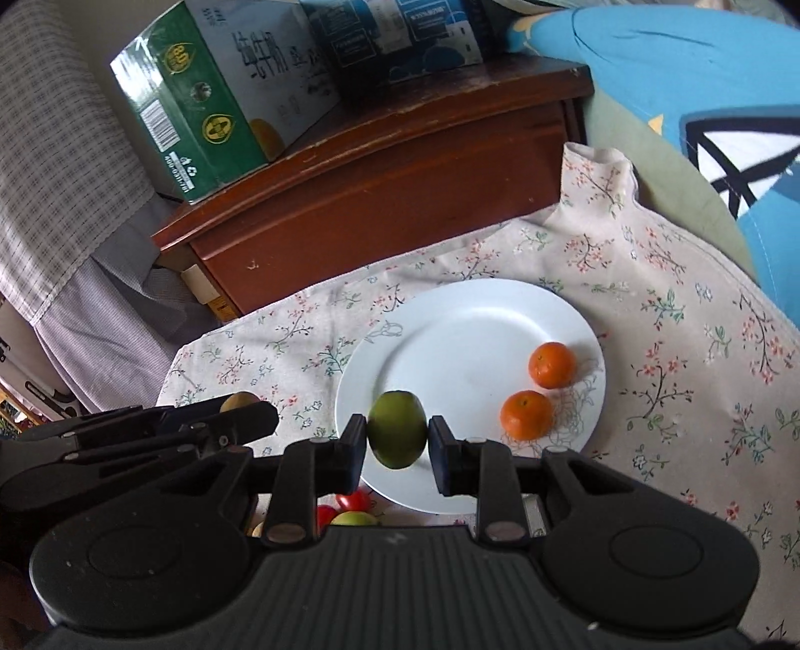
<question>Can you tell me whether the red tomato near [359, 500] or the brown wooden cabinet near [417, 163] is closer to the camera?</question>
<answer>The red tomato is closest.</answer>
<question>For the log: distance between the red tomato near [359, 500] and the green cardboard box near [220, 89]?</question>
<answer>I'd say 14.0 inches.</answer>
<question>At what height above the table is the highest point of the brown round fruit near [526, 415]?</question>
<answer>It reaches 1.0 inches.</answer>
